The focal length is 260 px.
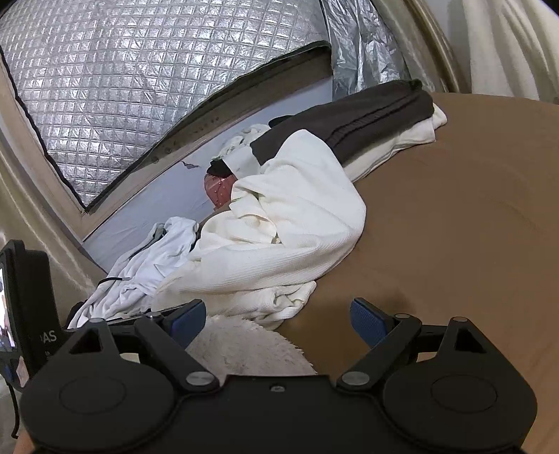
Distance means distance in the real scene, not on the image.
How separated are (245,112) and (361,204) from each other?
81.1cm

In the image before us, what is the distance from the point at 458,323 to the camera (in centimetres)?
7.5

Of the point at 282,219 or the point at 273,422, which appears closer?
the point at 273,422

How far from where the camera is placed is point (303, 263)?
10.82 inches

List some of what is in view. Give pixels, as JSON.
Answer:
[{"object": "fluffy white fabric", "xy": [245, 347]}]

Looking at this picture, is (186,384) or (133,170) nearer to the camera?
(186,384)

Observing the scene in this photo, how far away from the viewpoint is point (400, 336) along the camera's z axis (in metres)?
0.073

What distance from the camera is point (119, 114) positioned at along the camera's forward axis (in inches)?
31.61

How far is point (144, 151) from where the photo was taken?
88.9cm

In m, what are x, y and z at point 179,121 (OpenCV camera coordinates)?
(-0.369, -0.394, 0.874)

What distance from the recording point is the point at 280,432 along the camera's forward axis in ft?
0.128

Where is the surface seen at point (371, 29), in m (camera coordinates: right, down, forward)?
(0.371, -0.830, 0.816)

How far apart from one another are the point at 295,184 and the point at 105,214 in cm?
96.5

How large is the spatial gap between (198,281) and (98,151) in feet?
2.975

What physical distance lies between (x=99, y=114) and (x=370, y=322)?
110.7 cm

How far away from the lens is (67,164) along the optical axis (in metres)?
0.797

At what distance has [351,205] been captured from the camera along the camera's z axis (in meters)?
0.321

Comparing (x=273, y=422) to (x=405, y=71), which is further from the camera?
(x=405, y=71)
